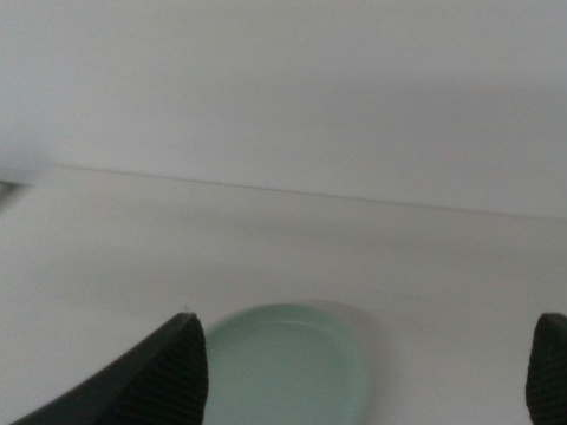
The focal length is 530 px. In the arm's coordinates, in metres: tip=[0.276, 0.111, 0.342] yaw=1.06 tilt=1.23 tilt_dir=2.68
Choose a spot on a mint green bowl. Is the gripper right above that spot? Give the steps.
Mint green bowl: at (288, 379)
Spot straight below the gripper: below the picture
Gap right in the picture ≈ -0.101 m
Gap up in the picture ≈ 0.214 m
Picture right, in the arm's axes = (cos(yaw), sin(yaw)) = (cos(1.06), sin(1.06)) = (0.489, 0.872)
Picture up, in the arm's axes = (-sin(yaw), cos(yaw)) = (-0.872, 0.489)
Move = gap right × picture right + gap up × picture up = -0.101 × (0.489, 0.872) + 0.214 × (-0.872, 0.489) = (-0.236, 0.017) m
Target = tip + move = (0.276, 0.111) + (-0.236, 0.017) = (0.040, 0.128) m
Length of the move = √((-0.236)² + 0.017²) = 0.237 m
Lined up (within 0.02 m)? 0.237 ≥ 0.02, so no
